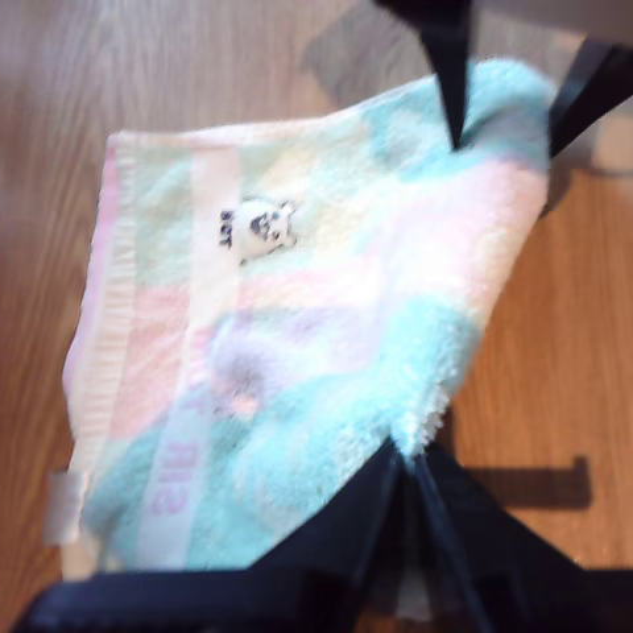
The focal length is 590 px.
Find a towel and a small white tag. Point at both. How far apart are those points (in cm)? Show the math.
Towel: at (296, 277), depth ≈ 27.5 cm
Small white tag: at (67, 487), depth ≈ 27.8 cm
Difference across the image ≈ 14.4 cm
Depth difference = 27.8 − 27.5 = 0.3 cm
Distance = √(difference across the image² + depth difference²) = √(14.4² + 0.3²) = 14.4 cm
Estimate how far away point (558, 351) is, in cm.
26.0
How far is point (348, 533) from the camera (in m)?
0.09
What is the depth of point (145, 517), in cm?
25.4
